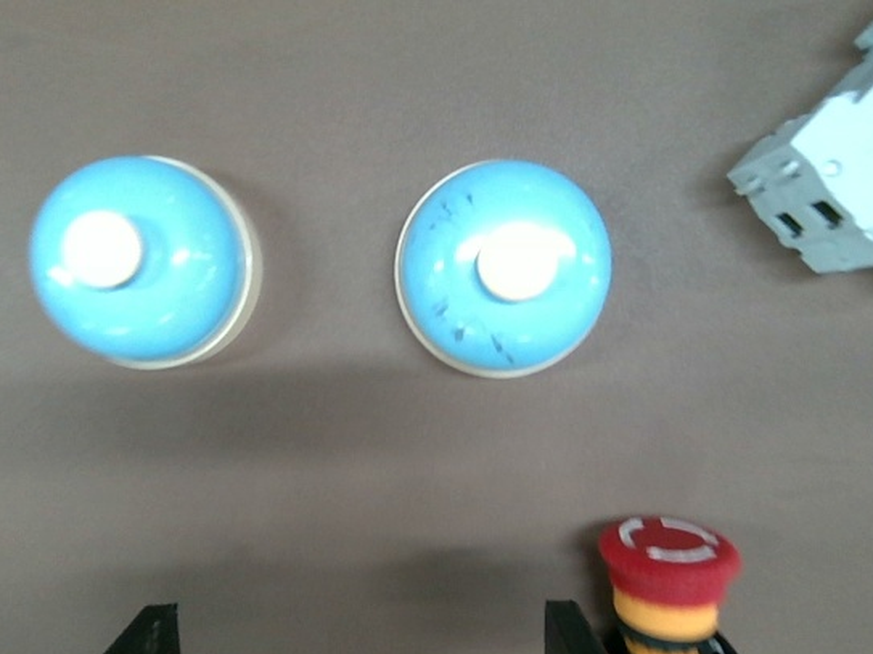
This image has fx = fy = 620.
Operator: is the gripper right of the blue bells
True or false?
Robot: False.
